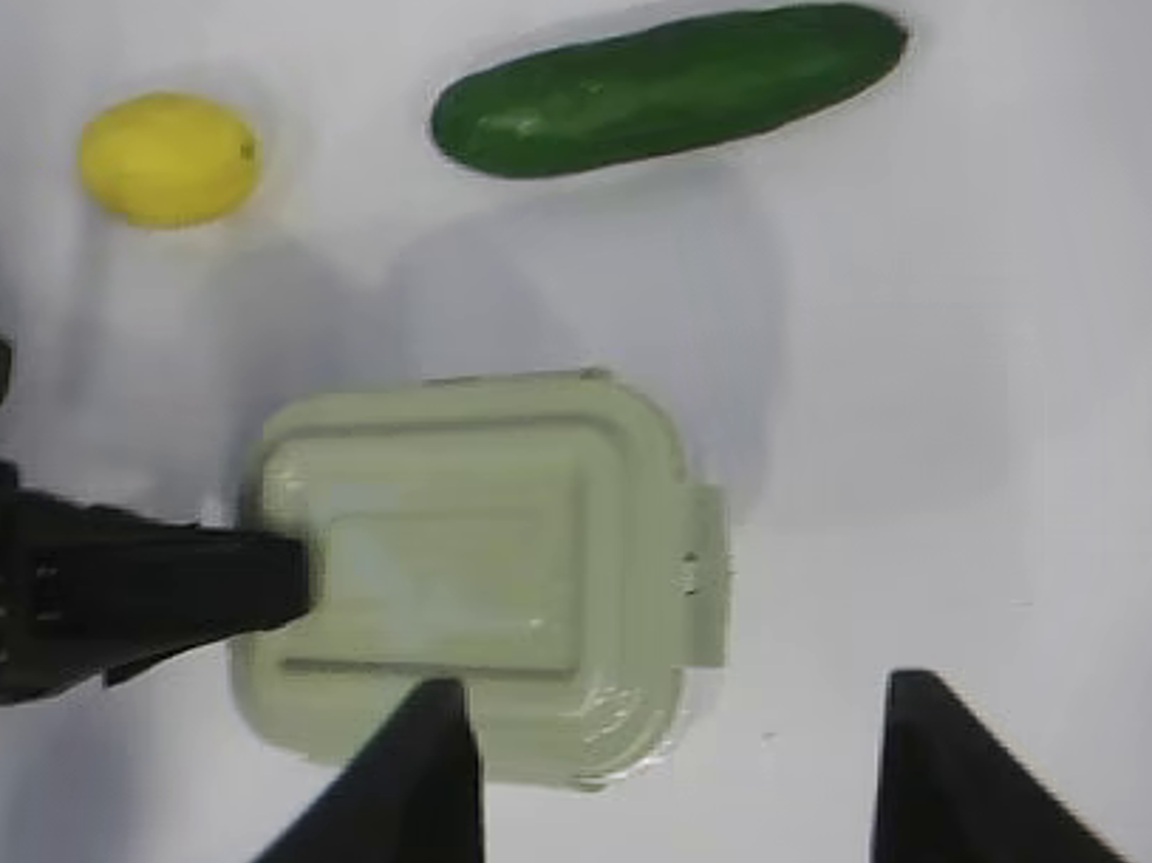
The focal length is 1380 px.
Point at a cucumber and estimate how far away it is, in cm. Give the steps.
Pixel: (711, 77)
Opposite edges: (435, 135), (904, 41)
Span in the image = √((904 − 435)² + (135 − 41)²) = 478 px
Actual span ≈ 17.1 cm
Depth = focal length × actual span / span in the image = 1380 × 17.1 / 478 = 49.4 cm
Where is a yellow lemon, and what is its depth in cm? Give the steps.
Pixel: (171, 159)
Opposite edges: (80, 161), (258, 161)
Span in the image = 258 − 80 = 178 px
Actual span ≈ 6.3 cm
Depth = focal length × actual span / span in the image = 1380 × 6.3 / 178 = 48.8 cm
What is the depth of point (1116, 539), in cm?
46.2
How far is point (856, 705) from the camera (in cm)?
46.7
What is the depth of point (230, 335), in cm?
53.9
